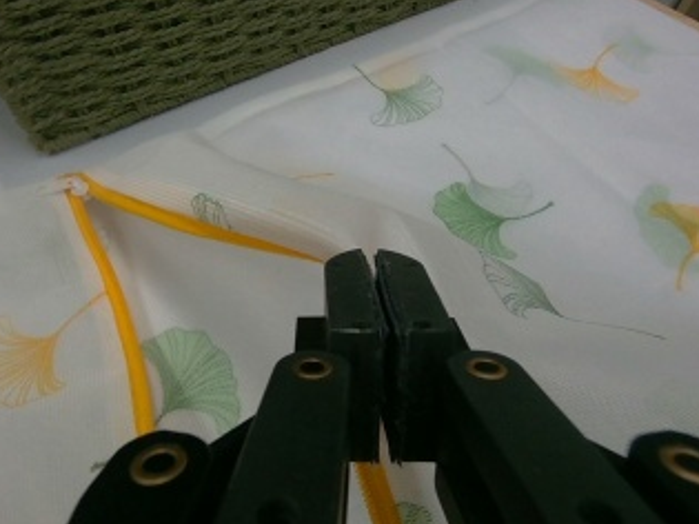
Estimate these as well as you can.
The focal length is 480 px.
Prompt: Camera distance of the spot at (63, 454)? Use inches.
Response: 6.8 inches

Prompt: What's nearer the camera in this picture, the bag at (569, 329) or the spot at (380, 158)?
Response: the bag at (569, 329)

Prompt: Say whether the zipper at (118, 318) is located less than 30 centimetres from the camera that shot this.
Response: yes

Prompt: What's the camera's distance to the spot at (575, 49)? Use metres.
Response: 0.324 metres

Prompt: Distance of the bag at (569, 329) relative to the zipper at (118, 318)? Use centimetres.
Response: 19.2 centimetres

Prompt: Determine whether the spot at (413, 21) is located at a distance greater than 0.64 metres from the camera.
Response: no

